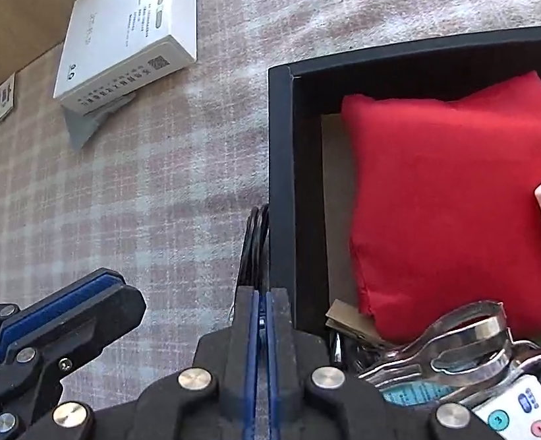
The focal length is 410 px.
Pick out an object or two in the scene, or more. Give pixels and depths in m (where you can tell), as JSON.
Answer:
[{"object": "cable", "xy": [256, 239]}, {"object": "red pouch", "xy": [452, 202], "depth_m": 0.141}, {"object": "box wall", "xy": [284, 176], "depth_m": 0.170}]

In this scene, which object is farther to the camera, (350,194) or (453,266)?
(350,194)

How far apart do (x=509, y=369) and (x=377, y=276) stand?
65mm

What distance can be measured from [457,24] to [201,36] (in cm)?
17.0

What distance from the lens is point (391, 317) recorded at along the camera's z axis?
154 millimetres

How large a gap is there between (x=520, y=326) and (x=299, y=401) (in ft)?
0.364

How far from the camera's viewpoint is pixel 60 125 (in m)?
0.303

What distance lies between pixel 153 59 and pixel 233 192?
102mm

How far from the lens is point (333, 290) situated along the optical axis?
0.615ft

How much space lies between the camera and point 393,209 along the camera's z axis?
15.3cm

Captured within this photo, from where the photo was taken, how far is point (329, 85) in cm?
17.8

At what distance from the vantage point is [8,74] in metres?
0.342

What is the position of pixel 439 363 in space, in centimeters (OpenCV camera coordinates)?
(6.0, 5.2, 13.0)

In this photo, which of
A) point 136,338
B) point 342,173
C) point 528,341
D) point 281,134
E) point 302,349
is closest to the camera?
point 302,349

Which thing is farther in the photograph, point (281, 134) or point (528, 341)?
point (281, 134)

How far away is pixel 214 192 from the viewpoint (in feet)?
0.760

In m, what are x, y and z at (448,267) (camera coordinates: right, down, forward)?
(0.067, 0.019, 0.142)

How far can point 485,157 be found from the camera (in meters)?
0.135
